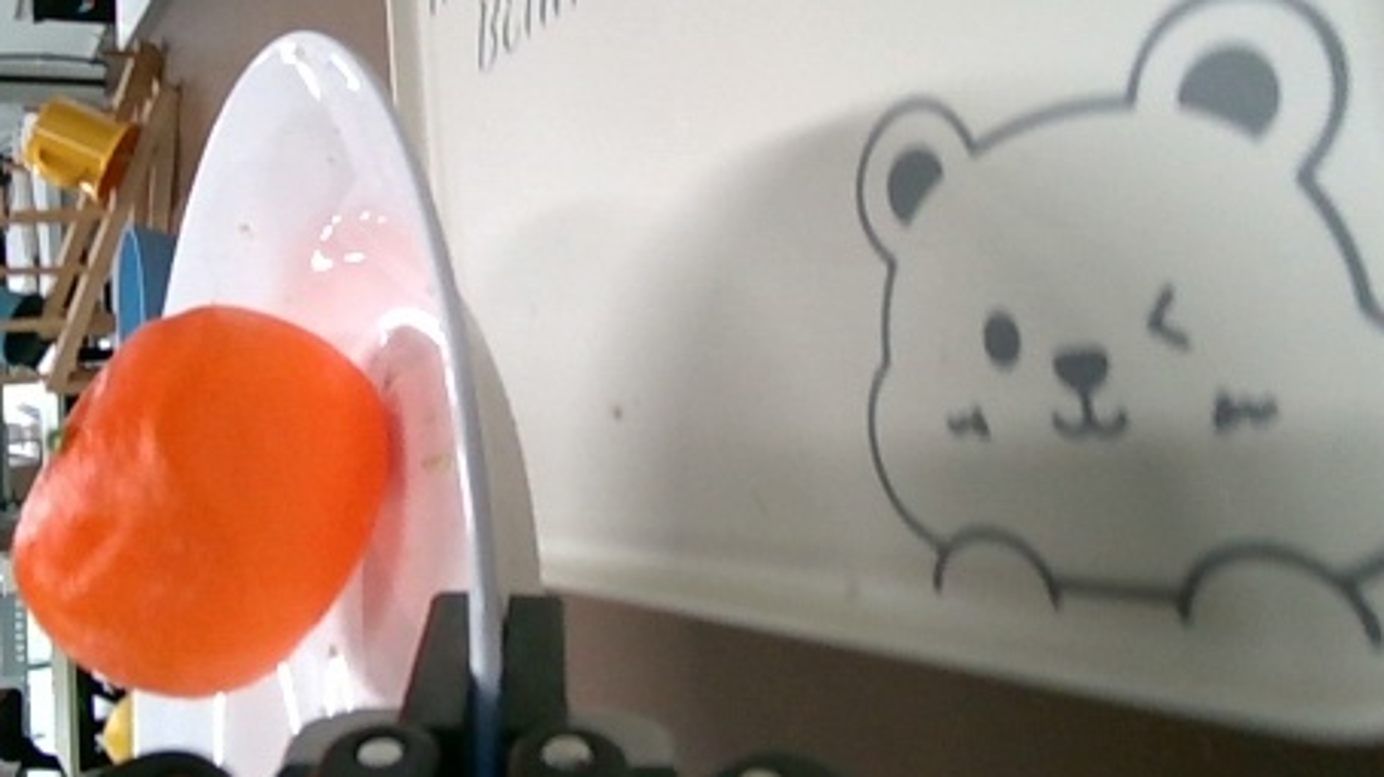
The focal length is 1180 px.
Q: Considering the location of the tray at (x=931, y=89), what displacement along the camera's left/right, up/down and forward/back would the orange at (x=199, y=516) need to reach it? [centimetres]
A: 14.0 centimeters to the right; 8.1 centimeters up; 2.8 centimeters forward
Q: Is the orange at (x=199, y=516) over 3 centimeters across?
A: yes
